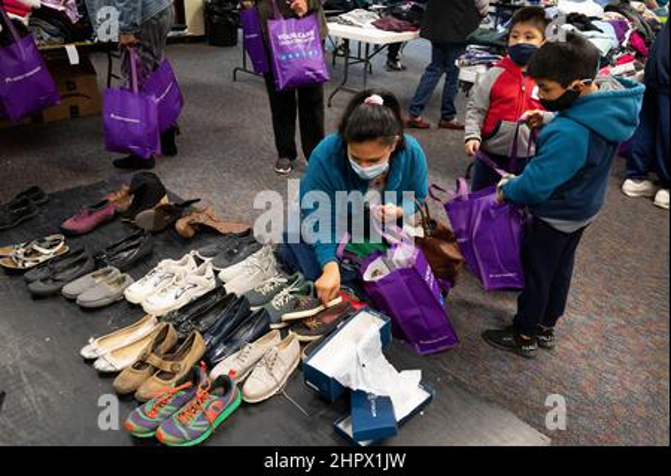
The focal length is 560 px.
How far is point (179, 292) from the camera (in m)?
1.943
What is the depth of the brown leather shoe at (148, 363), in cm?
156.8
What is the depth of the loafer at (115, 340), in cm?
170.1
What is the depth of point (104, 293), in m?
1.930
